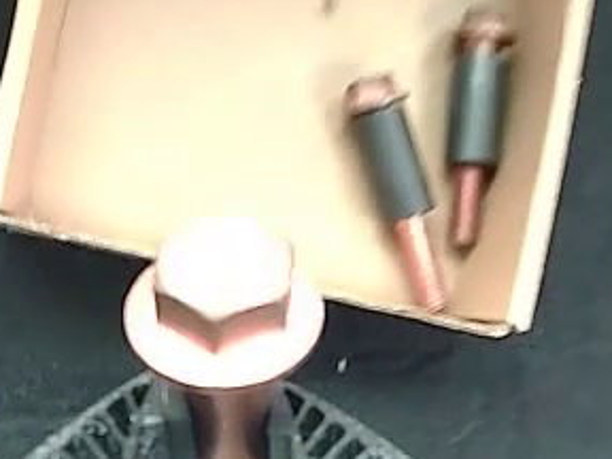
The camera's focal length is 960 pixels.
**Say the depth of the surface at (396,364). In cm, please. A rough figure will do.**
Around 30 centimetres

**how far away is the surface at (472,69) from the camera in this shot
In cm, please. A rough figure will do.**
Around 29 centimetres

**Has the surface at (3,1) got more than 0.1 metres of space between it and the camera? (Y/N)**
Y

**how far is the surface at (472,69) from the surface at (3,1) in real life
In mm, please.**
Around 136 millimetres

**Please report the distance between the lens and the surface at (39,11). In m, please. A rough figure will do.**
Around 0.25 metres

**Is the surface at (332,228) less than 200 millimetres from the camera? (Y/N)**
N

